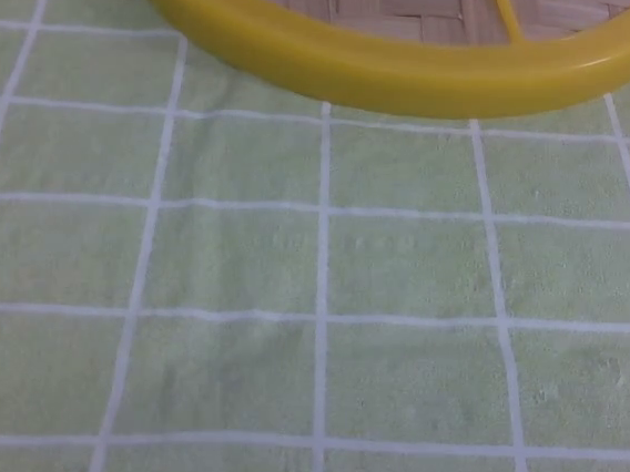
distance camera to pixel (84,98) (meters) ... 0.32
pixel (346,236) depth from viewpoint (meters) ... 0.28
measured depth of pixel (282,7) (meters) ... 0.32
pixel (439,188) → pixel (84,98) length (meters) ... 0.11
